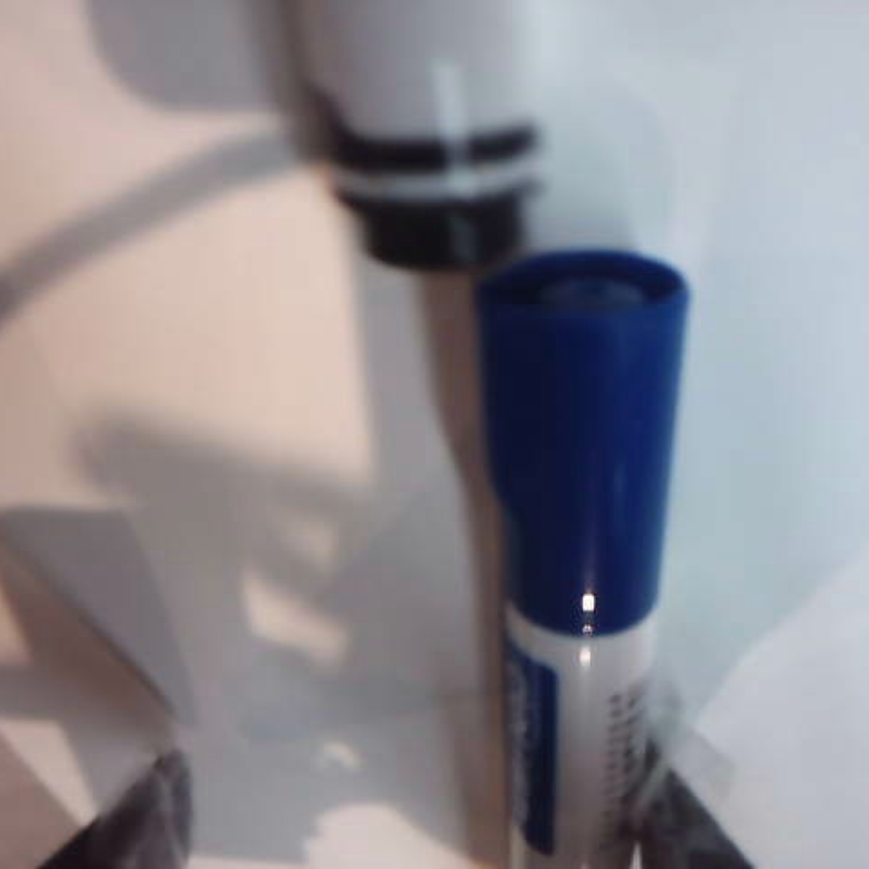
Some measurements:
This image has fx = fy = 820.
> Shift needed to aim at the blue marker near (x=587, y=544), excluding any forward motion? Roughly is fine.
right: 2 cm; up: 4 cm
